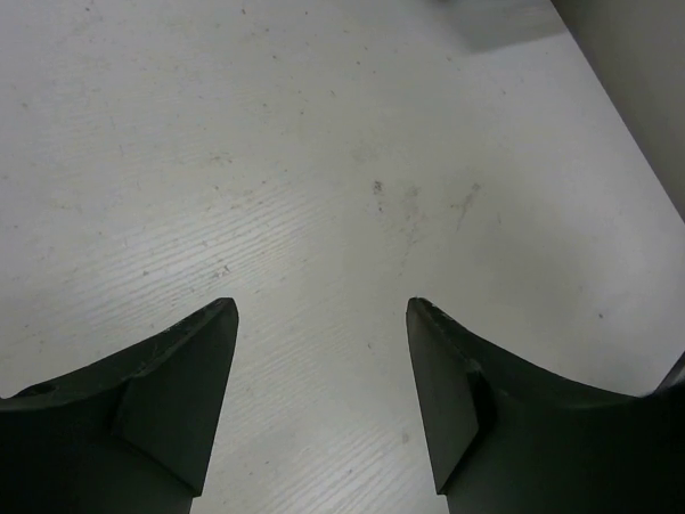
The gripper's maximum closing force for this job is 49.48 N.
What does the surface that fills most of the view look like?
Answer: Pale, scuffed and flat
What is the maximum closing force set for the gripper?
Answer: 49.48 N
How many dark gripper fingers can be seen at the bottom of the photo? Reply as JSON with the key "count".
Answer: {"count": 2}
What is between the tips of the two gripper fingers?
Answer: Only the bare surface
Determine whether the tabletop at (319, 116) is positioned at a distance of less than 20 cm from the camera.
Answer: No
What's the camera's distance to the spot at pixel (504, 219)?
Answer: About 38.0 cm
